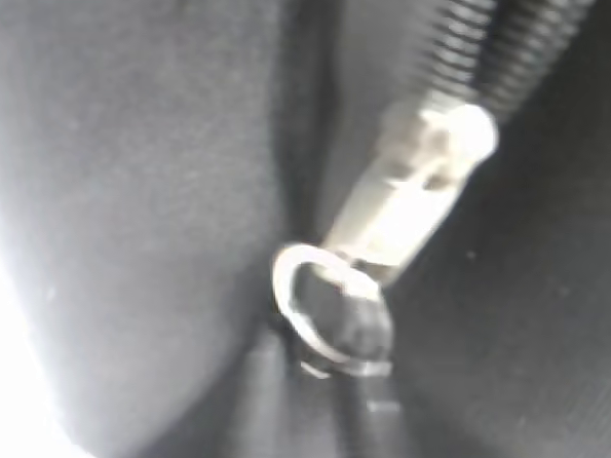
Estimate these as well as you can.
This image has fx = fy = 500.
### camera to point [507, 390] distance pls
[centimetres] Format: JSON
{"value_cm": 11.0}

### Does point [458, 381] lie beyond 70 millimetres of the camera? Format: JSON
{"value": true}

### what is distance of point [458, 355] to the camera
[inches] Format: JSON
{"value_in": 4.4}

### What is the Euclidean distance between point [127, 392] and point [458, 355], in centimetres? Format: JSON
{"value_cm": 7.6}

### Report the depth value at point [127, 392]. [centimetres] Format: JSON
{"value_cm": 11.9}

